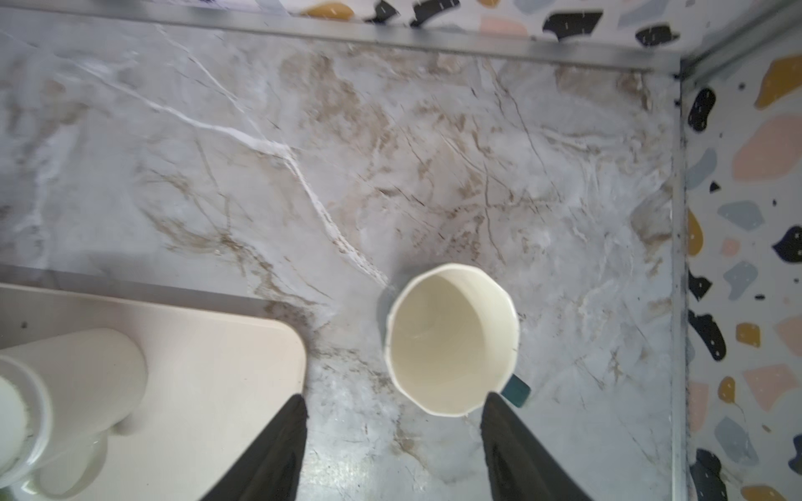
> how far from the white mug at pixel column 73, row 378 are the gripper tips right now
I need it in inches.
around 10.0 inches
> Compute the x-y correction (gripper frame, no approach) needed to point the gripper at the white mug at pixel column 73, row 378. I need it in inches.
9.1 inches left, then 3.1 inches down
